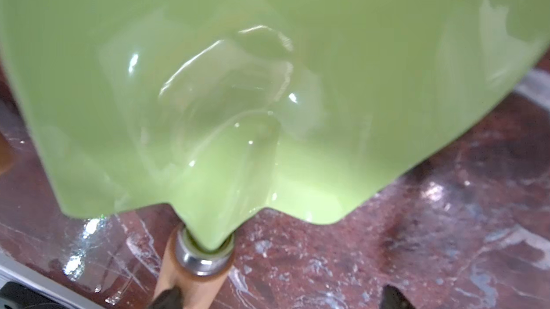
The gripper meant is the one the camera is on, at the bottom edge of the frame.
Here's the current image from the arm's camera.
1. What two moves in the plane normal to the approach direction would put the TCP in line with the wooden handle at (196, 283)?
left: 2.7 cm, up: 0.6 cm
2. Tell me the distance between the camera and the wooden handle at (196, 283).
9.5 cm
